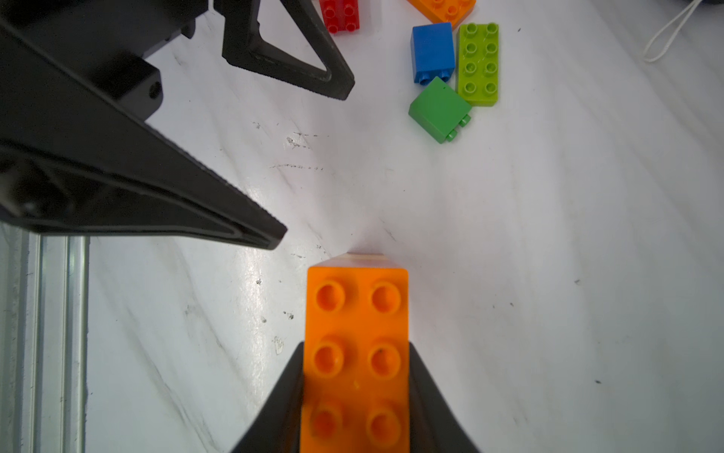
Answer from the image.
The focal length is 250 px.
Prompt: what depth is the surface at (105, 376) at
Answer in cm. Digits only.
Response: 22.4

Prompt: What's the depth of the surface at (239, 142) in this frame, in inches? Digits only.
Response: 9.2

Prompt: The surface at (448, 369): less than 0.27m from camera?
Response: Yes

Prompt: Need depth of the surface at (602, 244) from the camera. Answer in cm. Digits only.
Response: 19.7

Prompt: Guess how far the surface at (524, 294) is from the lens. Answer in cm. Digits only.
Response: 19.9

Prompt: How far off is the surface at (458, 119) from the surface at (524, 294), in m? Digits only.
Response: 0.138

